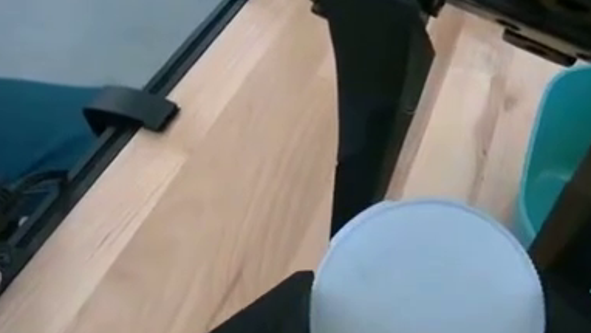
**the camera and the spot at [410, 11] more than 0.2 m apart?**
No.

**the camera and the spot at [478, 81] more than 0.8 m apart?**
No.

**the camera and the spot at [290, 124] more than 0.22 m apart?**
Yes.

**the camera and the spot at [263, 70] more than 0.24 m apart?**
Yes.

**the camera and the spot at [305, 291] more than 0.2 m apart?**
No.

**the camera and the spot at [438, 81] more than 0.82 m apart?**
No.

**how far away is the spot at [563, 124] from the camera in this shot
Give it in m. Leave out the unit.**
0.287

